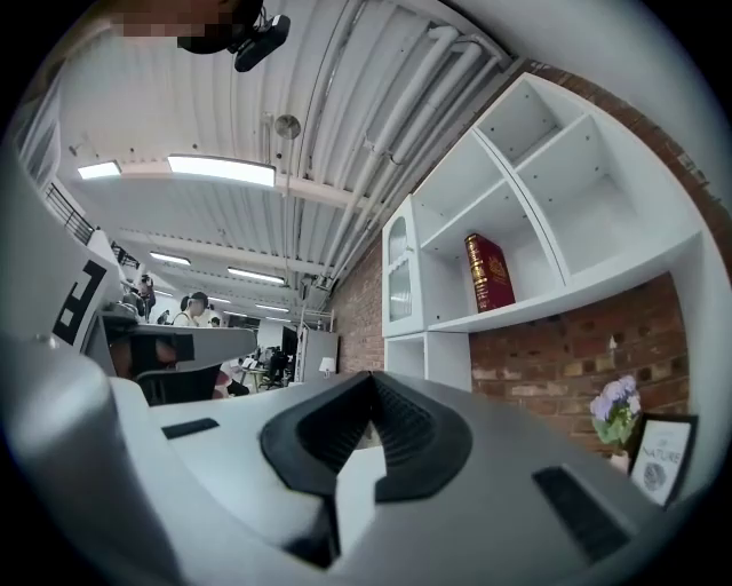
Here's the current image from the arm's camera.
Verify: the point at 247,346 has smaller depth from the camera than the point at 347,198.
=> yep
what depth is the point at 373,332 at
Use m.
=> ~1.68 metres
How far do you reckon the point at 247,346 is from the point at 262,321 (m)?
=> ~5.29 metres
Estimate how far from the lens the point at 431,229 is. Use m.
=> ~0.74 metres
